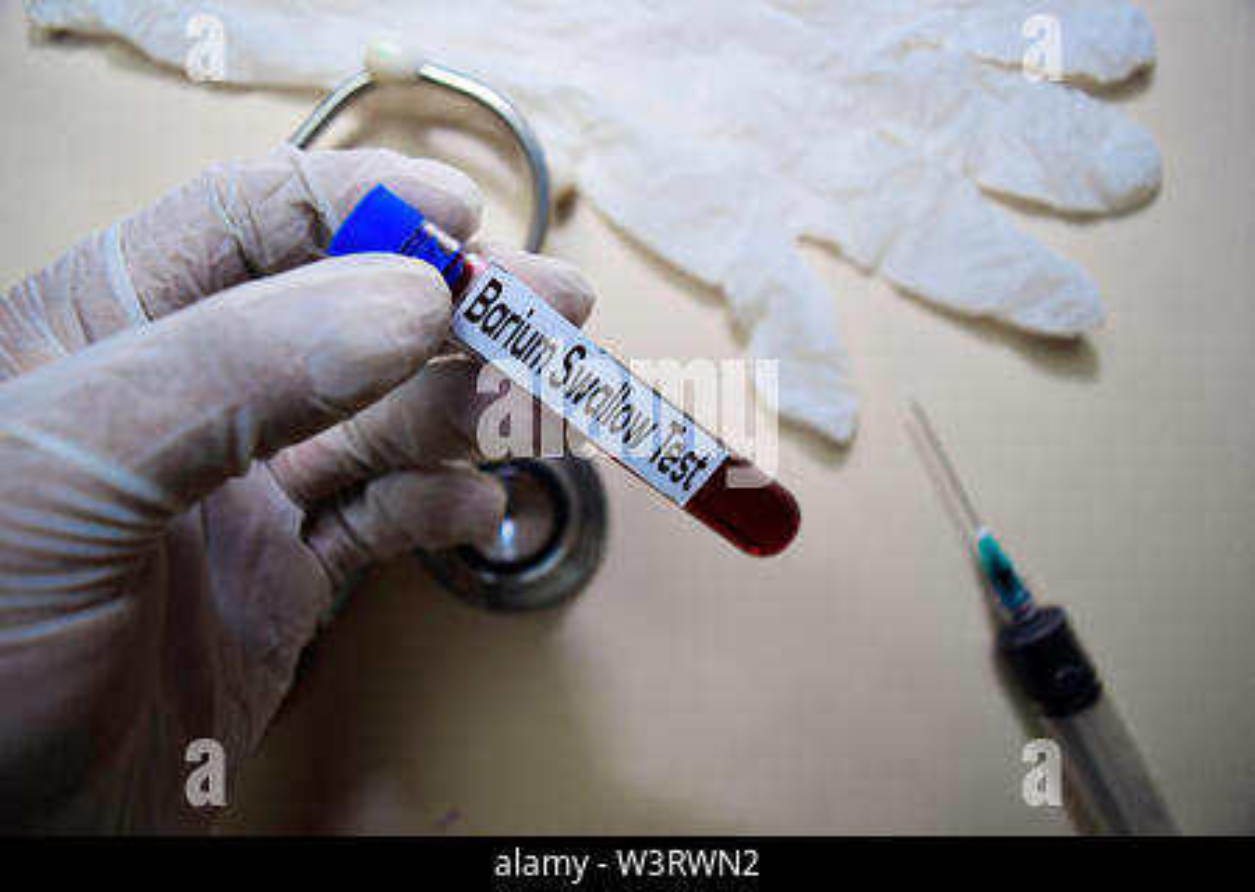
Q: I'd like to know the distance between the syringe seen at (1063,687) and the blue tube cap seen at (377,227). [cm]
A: Just about 14.2 cm.
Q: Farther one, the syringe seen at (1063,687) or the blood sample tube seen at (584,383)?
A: the syringe
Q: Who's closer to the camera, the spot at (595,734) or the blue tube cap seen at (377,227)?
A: The blue tube cap seen at (377,227), by the look of it.
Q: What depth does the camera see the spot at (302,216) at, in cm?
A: About 13.1 cm.
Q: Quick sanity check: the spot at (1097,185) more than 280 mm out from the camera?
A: No.
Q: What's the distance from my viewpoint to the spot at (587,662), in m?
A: About 0.162 m.
